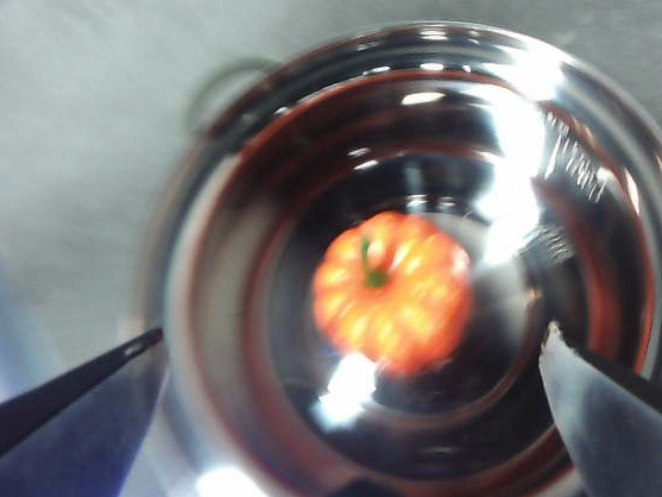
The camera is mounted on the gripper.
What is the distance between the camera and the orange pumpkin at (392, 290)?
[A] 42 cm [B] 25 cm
B
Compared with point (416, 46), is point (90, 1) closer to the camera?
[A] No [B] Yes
A
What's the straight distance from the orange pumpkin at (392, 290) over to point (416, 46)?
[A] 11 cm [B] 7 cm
A
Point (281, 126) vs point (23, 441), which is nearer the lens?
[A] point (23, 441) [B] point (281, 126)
A
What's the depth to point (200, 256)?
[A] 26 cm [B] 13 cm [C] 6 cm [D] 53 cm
A
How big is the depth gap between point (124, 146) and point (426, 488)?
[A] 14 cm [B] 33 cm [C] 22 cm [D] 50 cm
C
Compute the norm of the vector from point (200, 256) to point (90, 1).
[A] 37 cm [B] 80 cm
A
